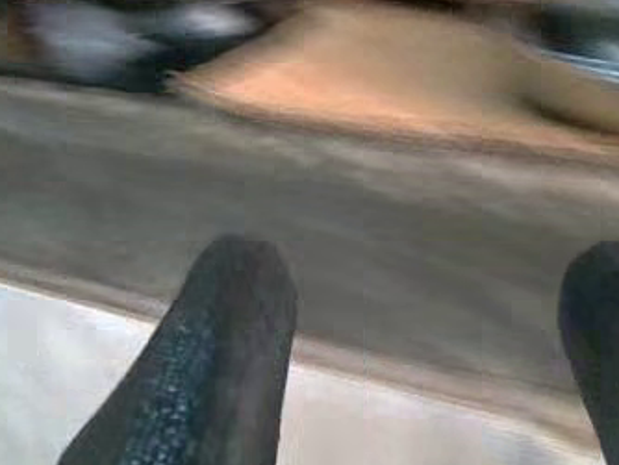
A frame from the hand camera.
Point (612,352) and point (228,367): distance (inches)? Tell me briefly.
Point (228,367) lies at a distance from point (612,352) of about 1.8in.
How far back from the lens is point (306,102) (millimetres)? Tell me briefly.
The range from the camera to point (306,102) is 295mm.
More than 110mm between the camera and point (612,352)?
no
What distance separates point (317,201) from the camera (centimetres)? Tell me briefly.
From the viewpoint of this photo, point (317,201) is 26.6cm away.
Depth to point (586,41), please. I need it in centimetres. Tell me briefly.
Point (586,41) sits 26.5cm from the camera.
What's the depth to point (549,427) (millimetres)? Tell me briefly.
The z-distance from the camera to point (549,427) is 269mm.
